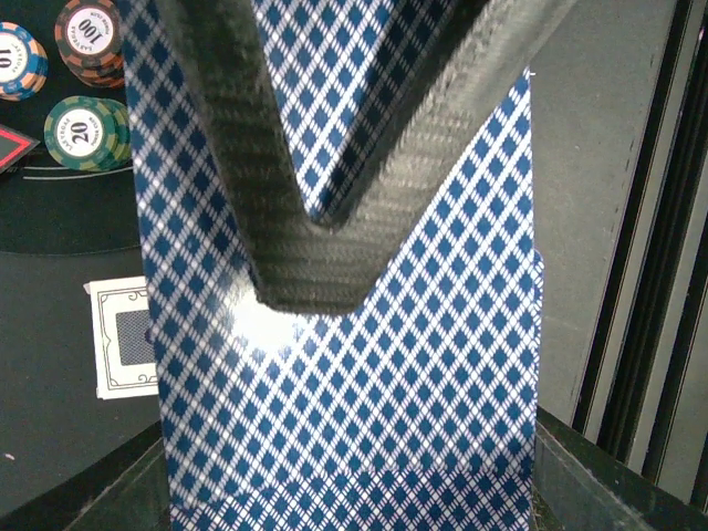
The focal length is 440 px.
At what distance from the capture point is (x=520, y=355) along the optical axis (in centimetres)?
7.0

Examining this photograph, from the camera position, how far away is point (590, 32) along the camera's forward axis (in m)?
0.245

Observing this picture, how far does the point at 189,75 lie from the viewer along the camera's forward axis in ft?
0.167

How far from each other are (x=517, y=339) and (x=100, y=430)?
0.265m

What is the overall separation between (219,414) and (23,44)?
0.922ft

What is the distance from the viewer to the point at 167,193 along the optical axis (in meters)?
0.061

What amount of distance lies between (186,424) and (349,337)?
2.8 cm

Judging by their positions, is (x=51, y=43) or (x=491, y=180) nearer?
(x=491, y=180)

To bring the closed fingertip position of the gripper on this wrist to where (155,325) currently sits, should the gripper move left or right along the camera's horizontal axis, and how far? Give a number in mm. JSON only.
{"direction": "left", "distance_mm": 30}

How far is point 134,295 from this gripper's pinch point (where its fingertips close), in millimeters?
181

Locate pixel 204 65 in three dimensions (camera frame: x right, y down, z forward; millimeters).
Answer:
(-17, -23, 50)

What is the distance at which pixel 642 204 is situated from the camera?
0.244 m

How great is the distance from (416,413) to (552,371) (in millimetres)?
206

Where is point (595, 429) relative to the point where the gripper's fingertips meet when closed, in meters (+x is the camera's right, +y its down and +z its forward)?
(0.137, 0.059, 0.151)

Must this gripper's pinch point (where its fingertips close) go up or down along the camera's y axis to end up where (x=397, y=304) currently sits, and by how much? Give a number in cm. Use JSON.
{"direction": "up", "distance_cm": 2.7}

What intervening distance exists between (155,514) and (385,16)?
0.083 metres

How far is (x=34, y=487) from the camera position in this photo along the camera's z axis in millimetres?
252

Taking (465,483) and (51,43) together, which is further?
(51,43)

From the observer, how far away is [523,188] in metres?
0.067

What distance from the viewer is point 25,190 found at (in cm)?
25.1

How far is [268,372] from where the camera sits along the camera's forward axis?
6.7 cm

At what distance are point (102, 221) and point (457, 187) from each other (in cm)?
24.6

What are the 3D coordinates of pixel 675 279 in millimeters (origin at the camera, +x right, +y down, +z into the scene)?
(180, 6, 241)

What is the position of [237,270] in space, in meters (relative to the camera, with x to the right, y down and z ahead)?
(-0.018, 0.000, 0.065)
